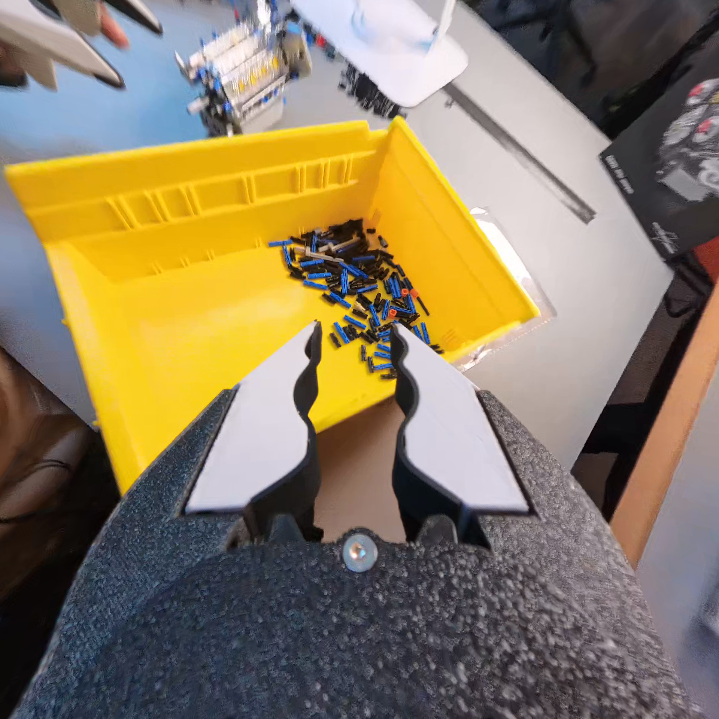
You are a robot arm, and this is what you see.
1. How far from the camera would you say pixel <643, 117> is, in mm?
406 millimetres.
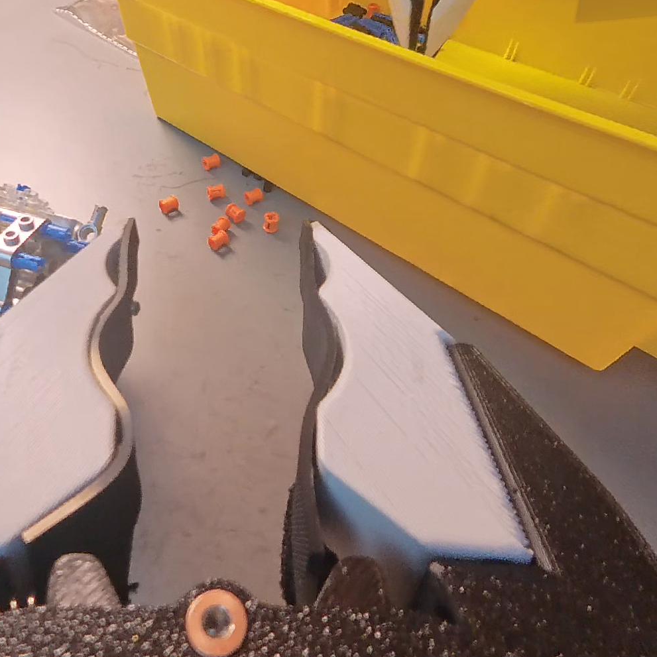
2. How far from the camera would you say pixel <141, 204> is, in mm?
258 millimetres.
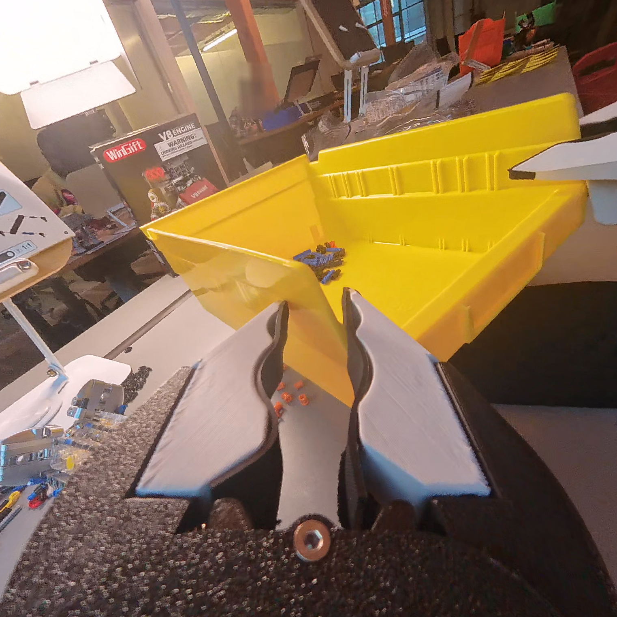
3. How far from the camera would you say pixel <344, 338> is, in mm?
134 millimetres.
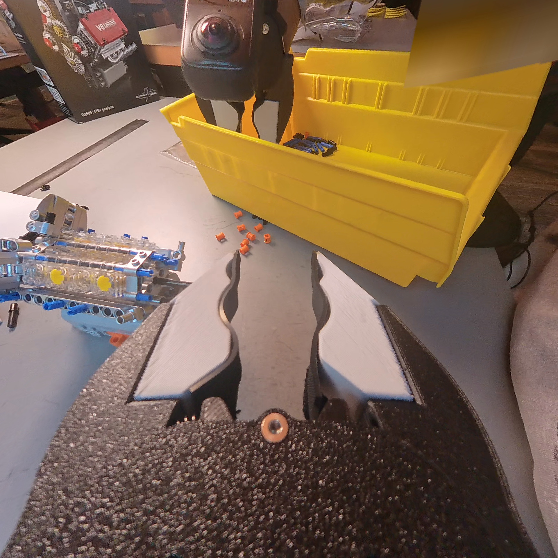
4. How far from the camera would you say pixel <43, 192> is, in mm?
322 millimetres.
